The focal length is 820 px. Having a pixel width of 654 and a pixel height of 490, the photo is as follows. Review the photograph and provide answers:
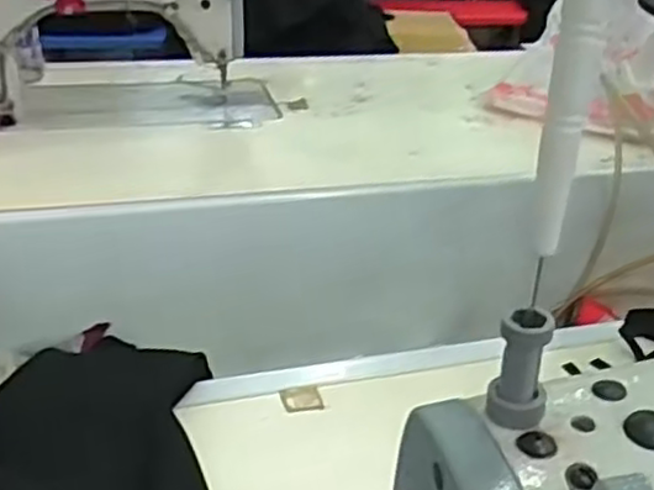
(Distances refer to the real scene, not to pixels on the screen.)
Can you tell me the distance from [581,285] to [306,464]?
2.061ft

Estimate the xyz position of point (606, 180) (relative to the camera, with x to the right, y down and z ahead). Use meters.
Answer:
(0.348, -0.079, 1.011)

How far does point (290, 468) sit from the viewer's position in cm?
54.1

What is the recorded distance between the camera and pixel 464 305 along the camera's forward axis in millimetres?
973

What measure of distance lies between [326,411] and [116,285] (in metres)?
0.418

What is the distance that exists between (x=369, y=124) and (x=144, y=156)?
29.0cm

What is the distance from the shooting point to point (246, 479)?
1.748 feet

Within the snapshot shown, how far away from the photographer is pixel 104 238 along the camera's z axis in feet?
3.025

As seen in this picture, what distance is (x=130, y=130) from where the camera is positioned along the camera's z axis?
112.8 cm

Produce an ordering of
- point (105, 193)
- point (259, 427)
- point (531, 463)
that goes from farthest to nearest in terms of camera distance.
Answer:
1. point (105, 193)
2. point (259, 427)
3. point (531, 463)

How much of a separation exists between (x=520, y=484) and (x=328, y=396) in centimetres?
39.2

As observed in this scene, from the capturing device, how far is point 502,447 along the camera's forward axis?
23.3 centimetres

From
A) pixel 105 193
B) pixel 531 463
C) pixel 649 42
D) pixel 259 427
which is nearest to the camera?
pixel 531 463

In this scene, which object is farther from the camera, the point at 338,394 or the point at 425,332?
the point at 425,332

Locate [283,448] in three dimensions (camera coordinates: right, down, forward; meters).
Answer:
(-0.029, 0.140, 0.558)

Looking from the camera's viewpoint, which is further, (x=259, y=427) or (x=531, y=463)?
(x=259, y=427)

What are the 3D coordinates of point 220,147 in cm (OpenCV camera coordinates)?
(-13.0, -11.8, 109.0)

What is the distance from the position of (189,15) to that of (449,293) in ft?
1.563

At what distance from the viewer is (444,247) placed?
0.923m

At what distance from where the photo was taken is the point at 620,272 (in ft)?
3.357

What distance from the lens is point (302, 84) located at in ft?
4.077

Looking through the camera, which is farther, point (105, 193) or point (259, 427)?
point (105, 193)

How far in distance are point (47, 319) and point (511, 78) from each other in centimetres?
72.2
